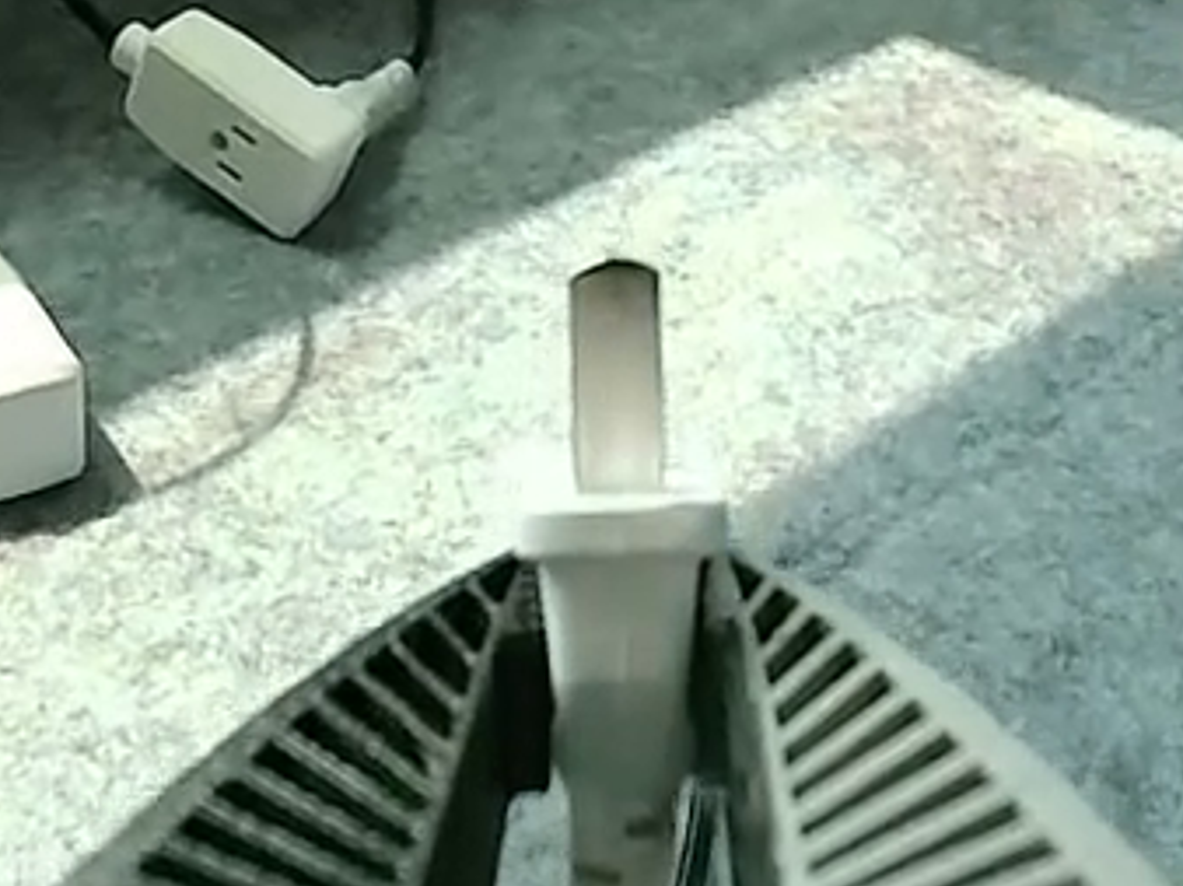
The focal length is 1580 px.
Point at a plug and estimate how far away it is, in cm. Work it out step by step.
Location: (267, 138)
Edge pixels: (165, 24), (356, 160)
Apparent size = √((356 − 165)² + (160 − 24)²) = 234 px
Actual size ≈ 5.1 cm
Depth = focal length × actual size ÷ apparent size = 1580 × 5.1 ÷ 234 = 34.4 cm
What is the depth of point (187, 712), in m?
0.268
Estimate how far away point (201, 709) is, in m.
0.269
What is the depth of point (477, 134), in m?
0.399
